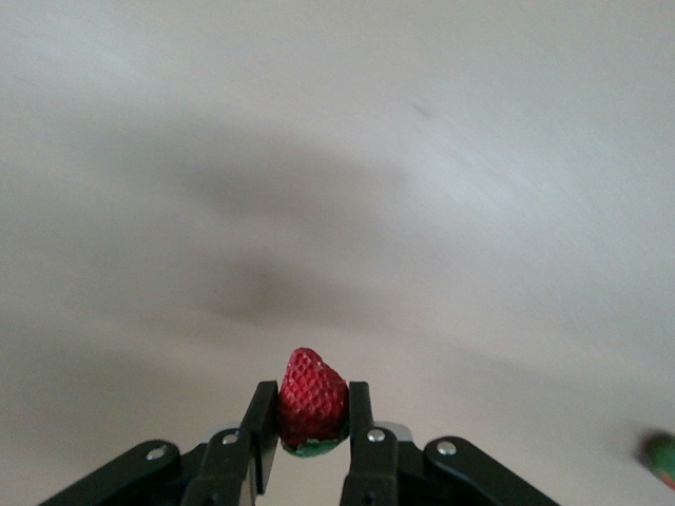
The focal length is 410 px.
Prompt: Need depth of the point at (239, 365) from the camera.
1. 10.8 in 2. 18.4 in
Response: 1

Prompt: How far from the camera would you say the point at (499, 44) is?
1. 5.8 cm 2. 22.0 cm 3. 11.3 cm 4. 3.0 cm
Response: 2

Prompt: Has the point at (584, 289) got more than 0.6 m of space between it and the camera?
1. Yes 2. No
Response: 2

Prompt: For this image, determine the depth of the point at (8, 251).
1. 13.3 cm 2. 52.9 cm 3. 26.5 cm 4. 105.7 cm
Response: 3

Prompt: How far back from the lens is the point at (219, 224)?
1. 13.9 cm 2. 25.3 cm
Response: 2

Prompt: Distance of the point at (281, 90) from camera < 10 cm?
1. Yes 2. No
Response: 2

